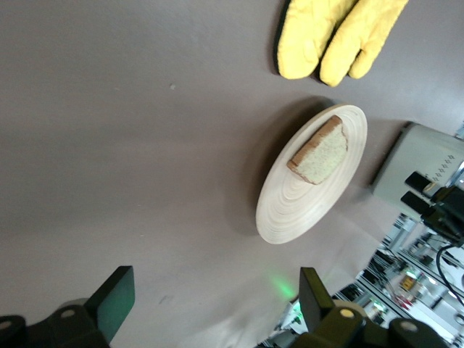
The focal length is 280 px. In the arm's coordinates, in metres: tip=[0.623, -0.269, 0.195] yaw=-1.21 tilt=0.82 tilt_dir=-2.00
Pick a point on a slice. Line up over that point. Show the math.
Slice: pixel (324, 151)
Where the gripper would land: (109, 148)
Offset right in the picture ≈ 0.332 m
Offset up in the picture ≈ -0.109 m
Picture right, in the arm's axes = (cos(yaw), sin(yaw)) = (cos(-1.21), sin(-1.21)) = (0.353, -0.936)
Picture up, in the arm's axes = (-sin(yaw), cos(yaw)) = (0.936, 0.353)
Move = offset right · picture right + offset up · picture up = 0.332 · (0.353, -0.936) + (-0.109) · (0.936, 0.353) = (0.015, -0.349) m
Target = tip + move = (0.623, -0.269) + (0.015, -0.349) = (0.638, -0.618) m
Distance to move = √(0.015² + (-0.349)²) = 0.349 m
Lined up before the move (within 0.02 m)? 0.349 ≥ 0.02, so no
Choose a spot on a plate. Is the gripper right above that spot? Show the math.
Plate: pixel (292, 204)
Where the gripper would land: (109, 148)
Offset right in the picture ≈ 0.301 m
Offset up in the picture ≈ -0.238 m
Picture right, in the arm's axes = (cos(yaw), sin(yaw)) = (cos(-1.21), sin(-1.21)) = (0.353, -0.936)
Picture up, in the arm's axes = (-sin(yaw), cos(yaw)) = (0.936, 0.353)
Move = offset right · picture right + offset up · picture up = 0.301 · (0.353, -0.936) + (-0.238) · (0.936, 0.353) = (-0.117, -0.366) m
Target = tip + move = (0.623, -0.269) + (-0.117, -0.366) = (0.506, -0.635) m
Distance to move = √((-0.117)² + (-0.366)²) = 0.384 m
Lined up (within 0.02 m)? 0.384 ≥ 0.02, so no
